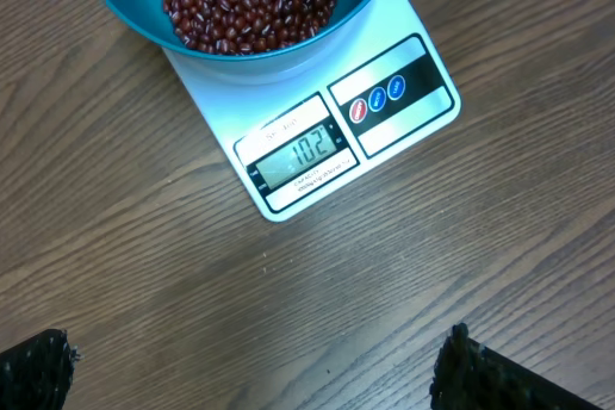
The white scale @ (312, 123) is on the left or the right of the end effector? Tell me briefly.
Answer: My answer: right.
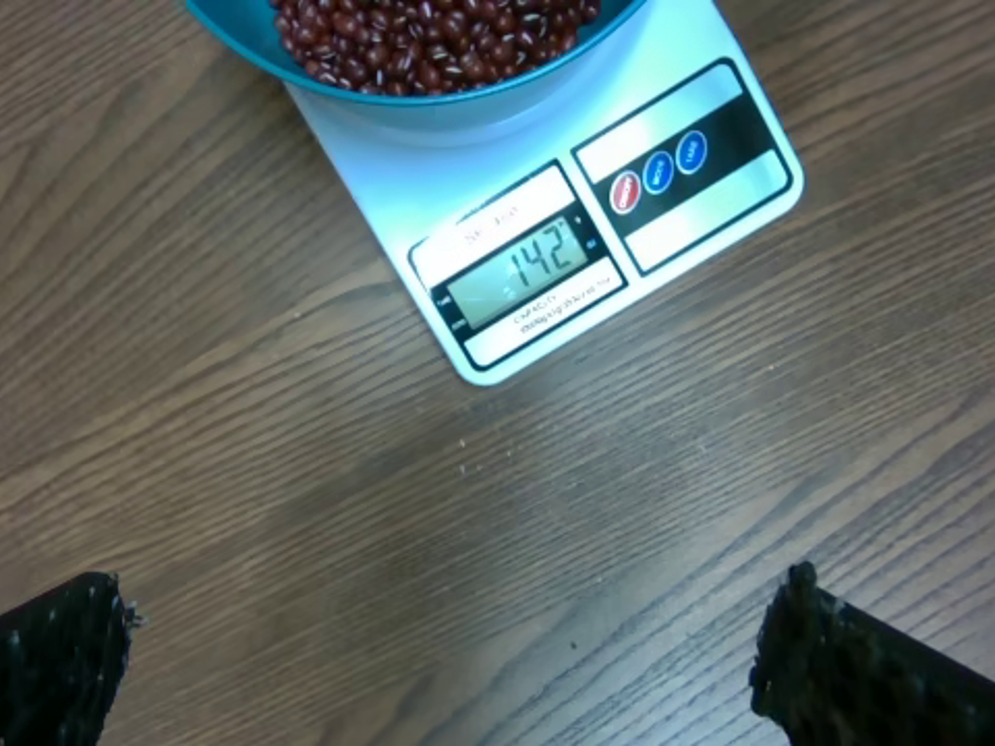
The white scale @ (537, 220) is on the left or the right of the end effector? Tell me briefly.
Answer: My answer: right.
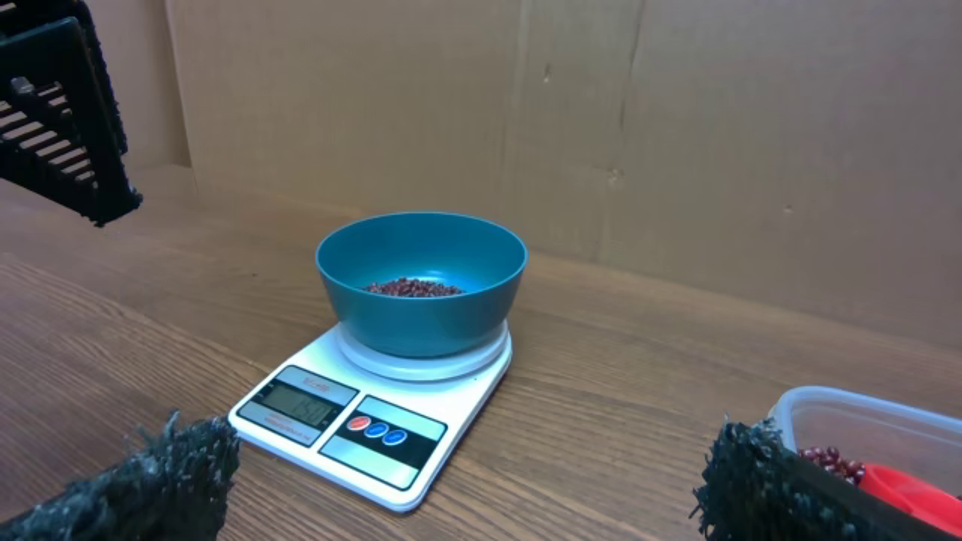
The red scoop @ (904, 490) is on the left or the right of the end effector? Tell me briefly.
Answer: My answer: right.
